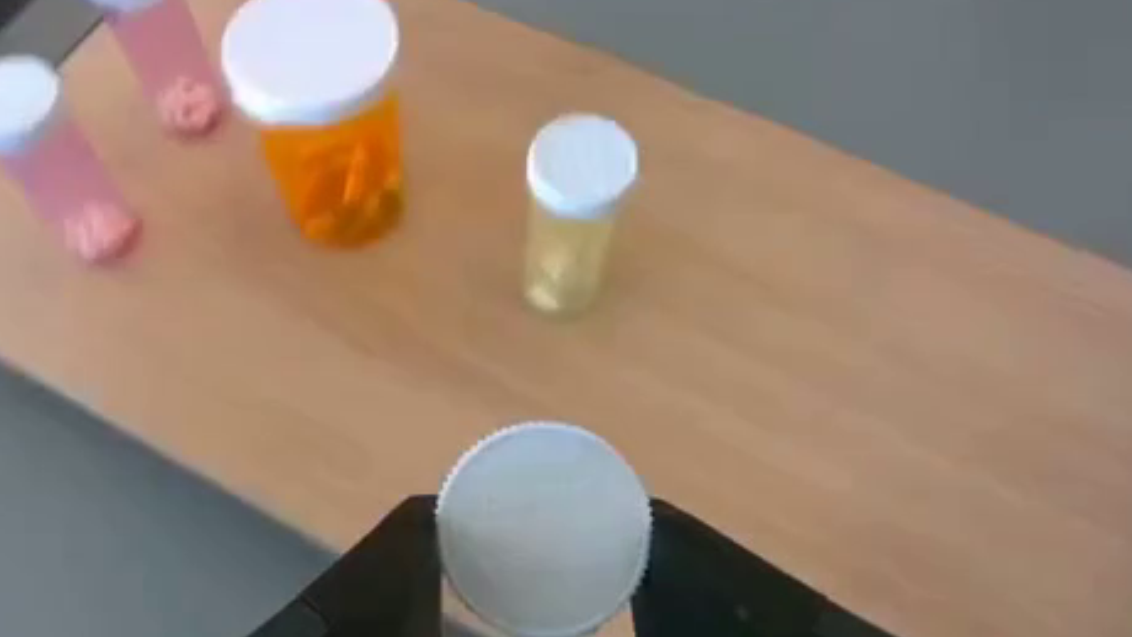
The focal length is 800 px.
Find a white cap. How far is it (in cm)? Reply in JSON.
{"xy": [313, 30], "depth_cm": 20.0}
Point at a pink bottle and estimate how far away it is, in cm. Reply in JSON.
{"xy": [11, 116], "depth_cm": 19.6}
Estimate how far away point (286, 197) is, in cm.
24.1
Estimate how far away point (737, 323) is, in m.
0.24
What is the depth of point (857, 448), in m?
0.23
